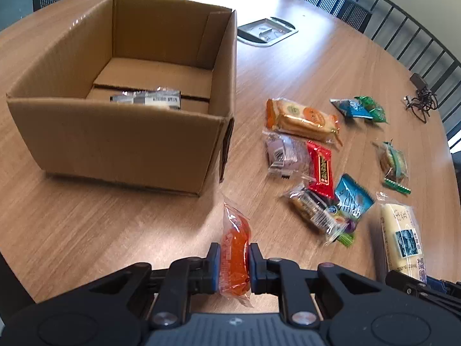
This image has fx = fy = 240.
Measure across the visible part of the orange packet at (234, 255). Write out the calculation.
Real span: about 6.1 cm
Opposite edges: (234, 297), (235, 208)
Span in pixels = sqrt((235 - 234)^2 + (297 - 208)^2) = 89 px
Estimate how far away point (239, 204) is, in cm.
21.9
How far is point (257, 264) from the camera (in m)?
0.112
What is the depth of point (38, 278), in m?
0.136
